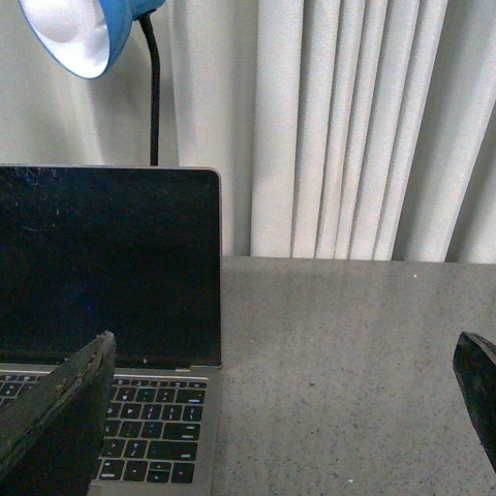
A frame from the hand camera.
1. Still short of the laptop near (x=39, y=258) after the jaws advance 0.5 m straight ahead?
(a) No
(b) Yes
(a)
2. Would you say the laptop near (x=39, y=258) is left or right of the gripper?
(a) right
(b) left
(b)
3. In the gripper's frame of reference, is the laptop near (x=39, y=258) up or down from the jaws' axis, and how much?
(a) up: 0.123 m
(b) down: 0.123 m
(b)
